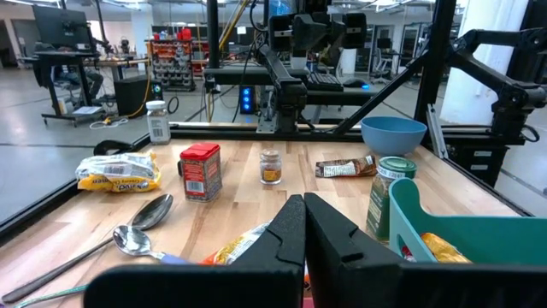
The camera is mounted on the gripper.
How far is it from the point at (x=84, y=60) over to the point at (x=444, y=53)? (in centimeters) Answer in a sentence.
The direct distance between the point at (x=84, y=60) and the point at (x=444, y=53) works out to 477.7 cm.
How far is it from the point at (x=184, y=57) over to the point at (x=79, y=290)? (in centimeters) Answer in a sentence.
The direct distance between the point at (x=184, y=57) and the point at (x=79, y=290) works out to 481.6 cm.
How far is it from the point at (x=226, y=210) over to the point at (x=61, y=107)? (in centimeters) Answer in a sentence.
The direct distance between the point at (x=226, y=210) and the point at (x=61, y=107) works out to 513.1 cm.
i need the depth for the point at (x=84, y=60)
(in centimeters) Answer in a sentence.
Seen from the camera, the point at (x=84, y=60) lies at a depth of 400.7 cm.
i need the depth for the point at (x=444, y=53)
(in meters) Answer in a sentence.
Measured from the camera, the point at (x=444, y=53) is 0.672 m away.
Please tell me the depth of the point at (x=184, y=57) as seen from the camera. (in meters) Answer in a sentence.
The camera sees the point at (x=184, y=57) at a depth of 4.562 m.
